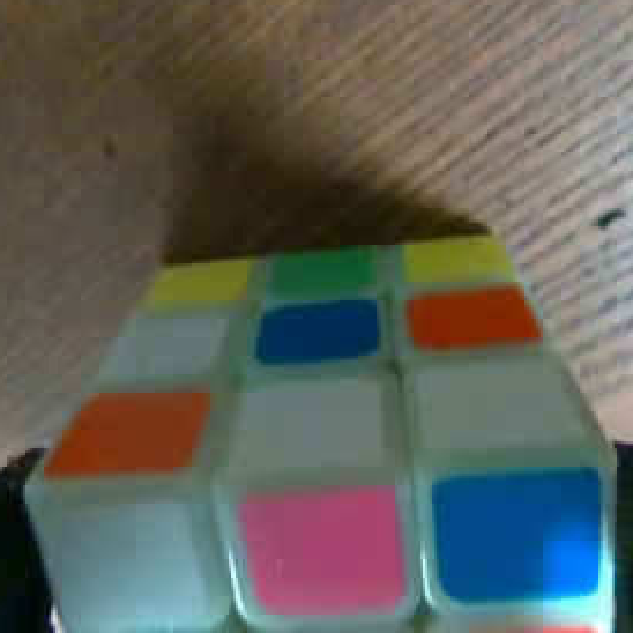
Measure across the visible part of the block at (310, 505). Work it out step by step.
True size ≈ 1.8 cm
Edge pixels: (221, 514), (410, 495)
Size in the image = √((410 − 221)² + (514 − 495)²) = 190 px
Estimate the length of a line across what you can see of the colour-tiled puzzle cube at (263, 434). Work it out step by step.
True size ≈ 5.5 cm
Edge pixels: (63, 434), (604, 434)
Size in the image = 604 − 63 = 541 px
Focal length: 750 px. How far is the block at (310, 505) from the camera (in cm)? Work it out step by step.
Depth = focal length × true size / size in the image = 750 × 1.8 / 190 = 7.1 cm
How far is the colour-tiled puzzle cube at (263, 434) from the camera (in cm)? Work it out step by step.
Depth = focal length × true size / size in the image = 750 × 5.5 / 541 = 7.6 cm
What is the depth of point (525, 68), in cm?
11.0
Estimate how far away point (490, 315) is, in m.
0.094
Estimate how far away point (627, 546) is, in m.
0.078
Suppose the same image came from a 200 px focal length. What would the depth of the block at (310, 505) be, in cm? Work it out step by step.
Depth = focal length × true size / size in the image = 200 × 1.8 / 190 = 1.9 cm
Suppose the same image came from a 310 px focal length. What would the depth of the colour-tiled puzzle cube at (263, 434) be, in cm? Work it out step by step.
Depth = focal length × true size / size in the image = 310 × 5.5 / 541 = 3.2 cm
